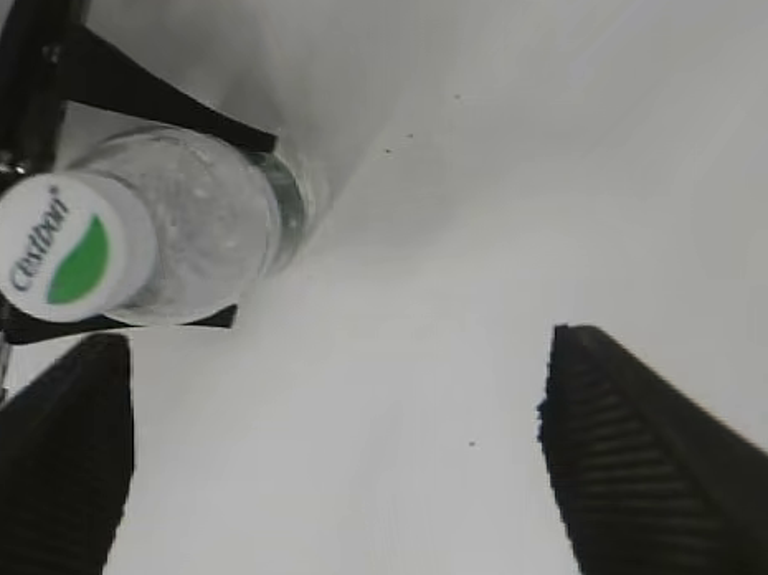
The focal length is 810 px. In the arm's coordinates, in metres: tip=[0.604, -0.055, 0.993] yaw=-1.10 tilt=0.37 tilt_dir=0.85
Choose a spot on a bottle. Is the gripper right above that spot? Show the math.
Bottle: at (156, 232)
Spot straight below the gripper: (404, 241)
Error right in the image: about -0.050 m
Error up in the image: about 0.018 m
Image right, in the arm's axes = (cos(yaw), sin(yaw)) = (cos(-1.10), sin(-1.10)) = (0.454, -0.891)
Image up, in the arm's axes = (-sin(yaw), cos(yaw)) = (0.891, 0.454)
Move = error right * image right + error up * image up = -0.050 * (0.454, -0.891) + 0.018 * (0.891, 0.454) = (-0.007, 0.053) m
New position = tip + move = (0.604, -0.055) + (-0.007, 0.053) = (0.597, -0.002) m
Distance to move = sqrt((-0.007)^2 + 0.053^2) = 0.053 m
Lined up (within 0.02 m)? 0.053 >= 0.02, so no
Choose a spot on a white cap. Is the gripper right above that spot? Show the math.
White cap: at (71, 243)
Spot straight below the gripper: (404, 241)
Error right in the image: about -0.061 m
Error up in the image: about 0.017 m
Image right, in the arm's axes = (cos(yaw), sin(yaw)) = (cos(-1.10), sin(-1.10)) = (0.454, -0.891)
Image up, in the arm's axes = (-sin(yaw), cos(yaw)) = (0.891, 0.454)
Move = error right * image right + error up * image up = -0.061 * (0.454, -0.891) + 0.017 * (0.891, 0.454) = (-0.013, 0.062) m
New position = tip + move = (0.604, -0.055) + (-0.013, 0.062) = (0.591, 0.007) m
Distance to move = sqrt((-0.013)^2 + 0.062^2) = 0.063 m
Lined up (within 0.02 m)? 0.063 >= 0.02, so no
